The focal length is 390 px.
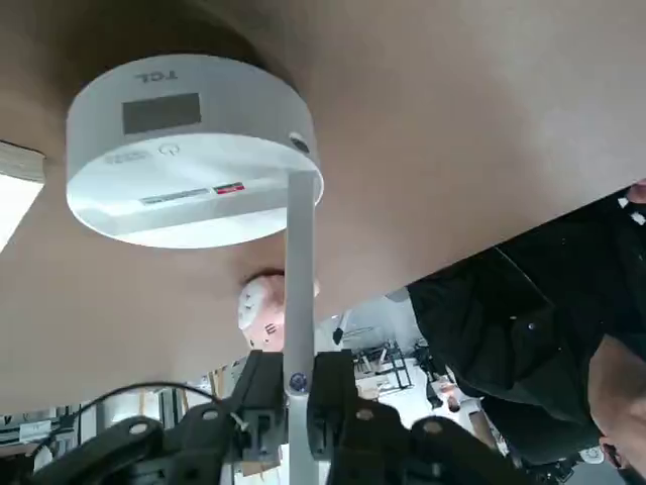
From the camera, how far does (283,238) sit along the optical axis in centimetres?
36.2

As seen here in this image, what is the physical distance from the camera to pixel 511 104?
0.26 meters

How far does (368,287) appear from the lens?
572mm

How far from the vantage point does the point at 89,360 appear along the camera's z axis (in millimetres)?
567

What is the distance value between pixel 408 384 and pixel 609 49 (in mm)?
5352

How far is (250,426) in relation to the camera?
11.3 centimetres

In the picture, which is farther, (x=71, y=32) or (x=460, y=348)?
(x=460, y=348)

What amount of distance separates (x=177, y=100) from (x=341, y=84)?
9.9 centimetres

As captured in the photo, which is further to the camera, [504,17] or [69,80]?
[504,17]

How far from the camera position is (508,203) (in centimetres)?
41.6

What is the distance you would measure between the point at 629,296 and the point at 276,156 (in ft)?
2.01

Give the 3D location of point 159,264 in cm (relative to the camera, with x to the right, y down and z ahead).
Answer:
(-14.8, 1.6, 34.7)

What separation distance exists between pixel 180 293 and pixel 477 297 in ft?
1.53

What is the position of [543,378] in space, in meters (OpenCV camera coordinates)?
(0.328, 0.199, 0.585)

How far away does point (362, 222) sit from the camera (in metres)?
0.37

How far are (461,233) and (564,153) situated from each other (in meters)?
0.15

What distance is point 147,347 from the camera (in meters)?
0.57

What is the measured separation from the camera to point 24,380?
0.58m

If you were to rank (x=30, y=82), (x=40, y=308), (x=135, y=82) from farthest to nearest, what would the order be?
(x=40, y=308) > (x=30, y=82) > (x=135, y=82)

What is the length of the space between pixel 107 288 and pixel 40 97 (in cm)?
23.2

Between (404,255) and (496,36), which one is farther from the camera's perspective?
(404,255)

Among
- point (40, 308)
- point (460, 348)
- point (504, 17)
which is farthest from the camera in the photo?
point (460, 348)

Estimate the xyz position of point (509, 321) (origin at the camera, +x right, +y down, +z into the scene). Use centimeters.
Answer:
(29.3, 12.0, 62.2)
